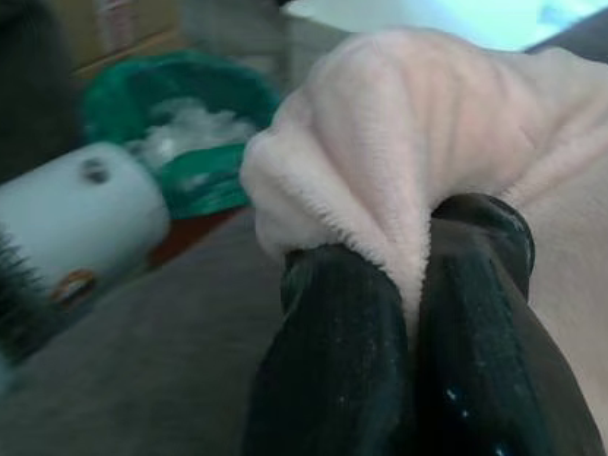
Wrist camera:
### Measure the spot at pixel [388, 161] to the spot at pixel [290, 236], straight line. (in centimetres)
1.7 cm

### The spot at pixel [388, 161] or the spot at pixel [60, 192], which one's closer?
The spot at pixel [388, 161]

### distance from the spot at pixel [588, 171] to the pillow near [379, 139]? (in centimetres)
5.1 cm

### Between the pillow near [379, 139] and the spot at pixel [560, 211], which is at greater depth?
The spot at pixel [560, 211]

